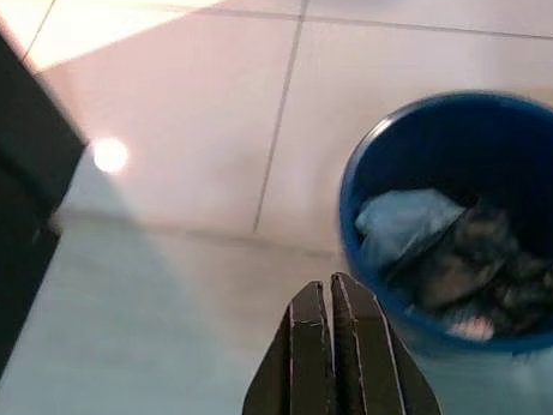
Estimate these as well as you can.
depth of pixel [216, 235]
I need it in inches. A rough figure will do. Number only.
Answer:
32
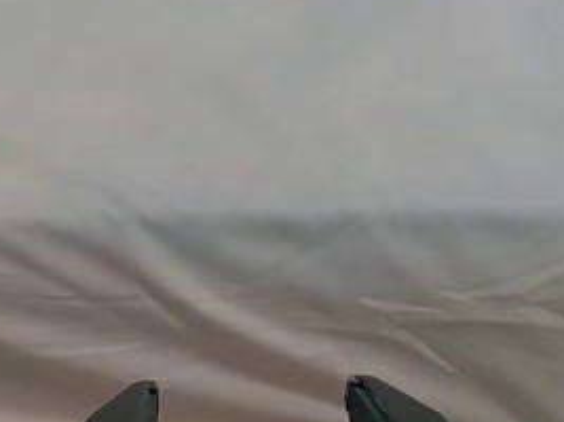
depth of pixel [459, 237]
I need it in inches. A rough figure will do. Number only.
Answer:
16
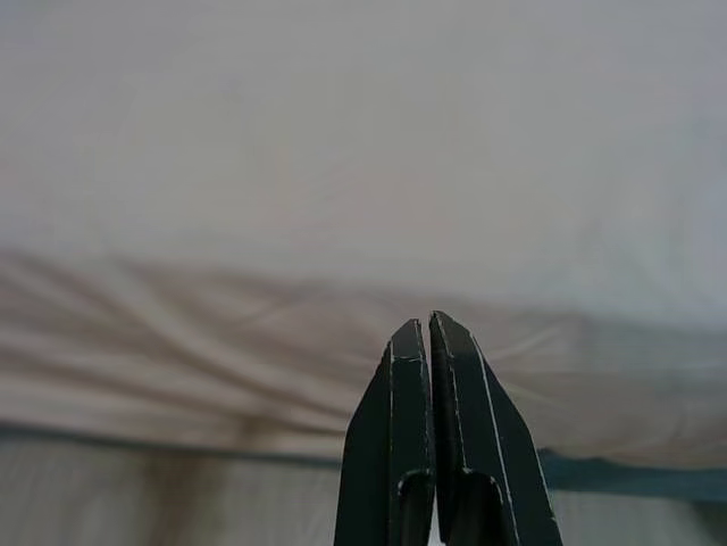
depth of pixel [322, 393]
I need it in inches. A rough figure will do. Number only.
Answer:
11
